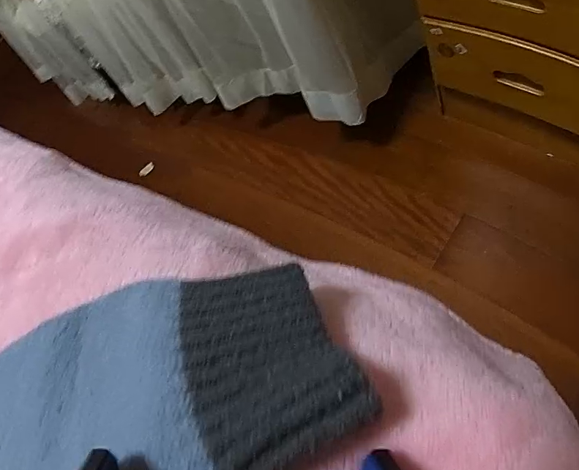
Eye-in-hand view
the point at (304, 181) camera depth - 87 cm
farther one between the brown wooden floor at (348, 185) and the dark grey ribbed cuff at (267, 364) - the brown wooden floor
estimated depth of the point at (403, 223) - 74 cm
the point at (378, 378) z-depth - 12 cm
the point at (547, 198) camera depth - 67 cm
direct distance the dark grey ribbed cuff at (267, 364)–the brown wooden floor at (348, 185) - 72 cm
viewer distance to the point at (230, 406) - 11 cm
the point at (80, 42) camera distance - 105 cm
